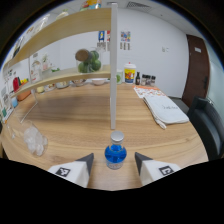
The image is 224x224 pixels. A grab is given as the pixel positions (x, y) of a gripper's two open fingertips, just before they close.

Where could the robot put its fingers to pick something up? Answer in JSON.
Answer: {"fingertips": [[106, 137], [131, 154]]}

